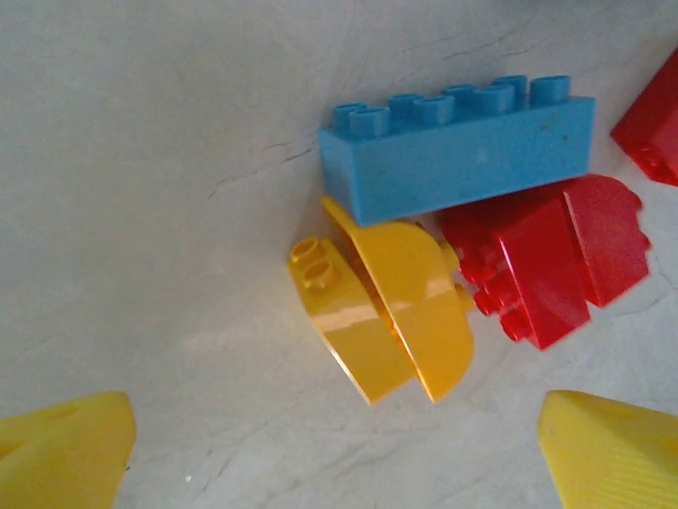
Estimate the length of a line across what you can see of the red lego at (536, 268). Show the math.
Real size ~ 3.0 cm
Opposite edges: (475, 284), (575, 259)
Size in pixels = sqrt((575 - 475)**2 + (284 - 259)**2) = 103 px
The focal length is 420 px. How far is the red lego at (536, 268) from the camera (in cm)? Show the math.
Distance from the camera = focal length * real size / size in pixels = 420 * 3.0 / 103 = 12.2 cm
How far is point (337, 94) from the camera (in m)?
0.11
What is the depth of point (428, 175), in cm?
9.5
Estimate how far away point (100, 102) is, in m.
0.10
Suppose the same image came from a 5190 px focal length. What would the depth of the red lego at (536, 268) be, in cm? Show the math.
Distance from the camera = focal length * real size / size in pixels = 5190 * 3.0 / 103 = 151.2 cm
